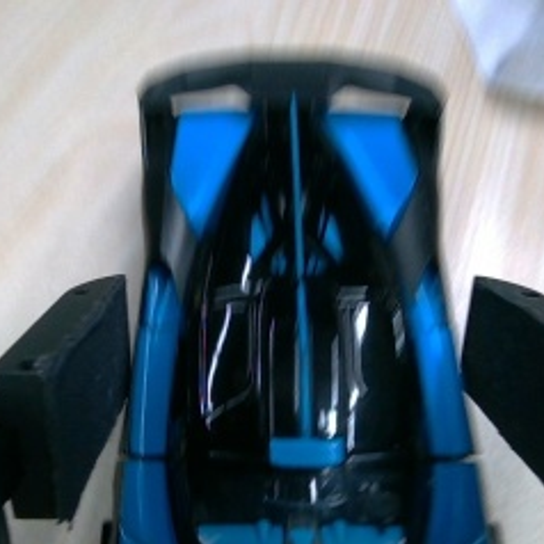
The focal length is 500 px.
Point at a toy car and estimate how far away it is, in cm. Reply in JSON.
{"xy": [298, 446], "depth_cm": 7.1}
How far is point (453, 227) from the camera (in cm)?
13.5
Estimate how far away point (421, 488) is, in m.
0.074
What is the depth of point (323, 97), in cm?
11.1
